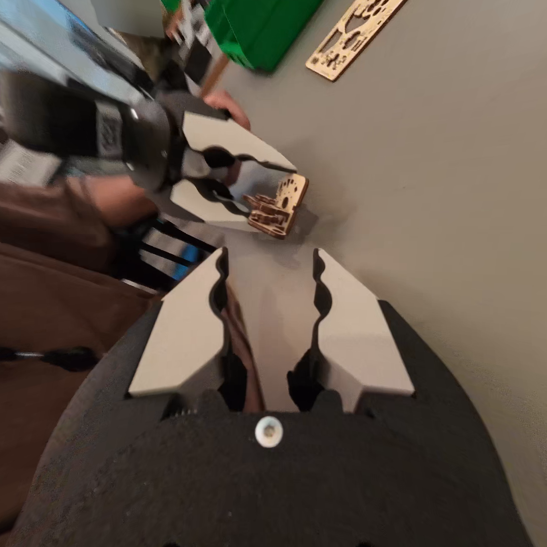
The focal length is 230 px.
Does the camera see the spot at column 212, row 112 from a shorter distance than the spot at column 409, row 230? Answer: No
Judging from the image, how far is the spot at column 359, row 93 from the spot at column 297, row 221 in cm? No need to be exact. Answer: About 14 centimetres
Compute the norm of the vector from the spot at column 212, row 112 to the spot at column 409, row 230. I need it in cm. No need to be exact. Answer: About 17 centimetres
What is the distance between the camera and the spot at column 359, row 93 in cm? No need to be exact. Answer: About 22 centimetres
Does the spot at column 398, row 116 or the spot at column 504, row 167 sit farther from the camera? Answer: The spot at column 398, row 116
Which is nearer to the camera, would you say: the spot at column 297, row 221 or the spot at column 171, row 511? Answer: The spot at column 171, row 511
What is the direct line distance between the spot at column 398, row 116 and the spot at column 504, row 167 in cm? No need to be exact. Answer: About 9 centimetres
